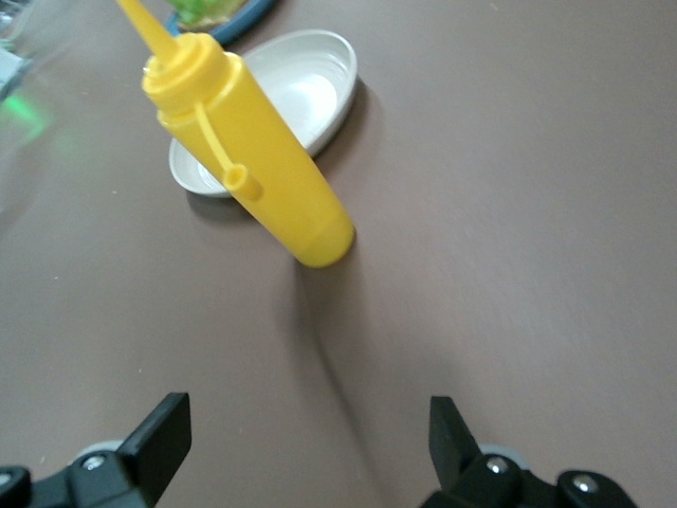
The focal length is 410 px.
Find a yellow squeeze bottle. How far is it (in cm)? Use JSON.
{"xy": [213, 105], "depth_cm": 17.6}
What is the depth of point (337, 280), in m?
0.270
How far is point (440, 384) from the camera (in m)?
0.211
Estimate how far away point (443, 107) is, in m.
0.303
